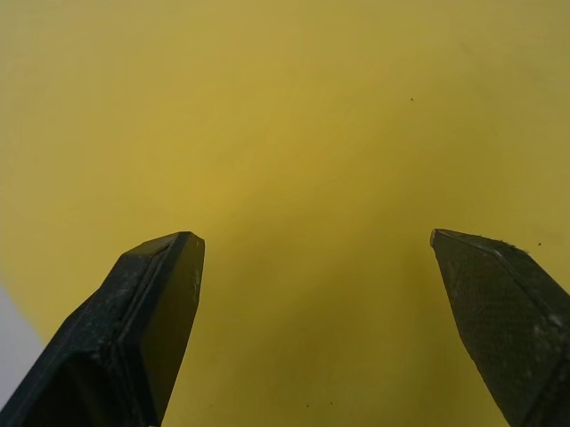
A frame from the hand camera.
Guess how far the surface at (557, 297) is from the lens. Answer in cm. approx. 6.2 centimetres
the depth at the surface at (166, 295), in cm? approx. 6.9 centimetres
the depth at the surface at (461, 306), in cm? approx. 8.6 centimetres
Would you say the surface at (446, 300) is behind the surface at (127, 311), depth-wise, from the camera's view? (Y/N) Y
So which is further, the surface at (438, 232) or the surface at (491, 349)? the surface at (438, 232)
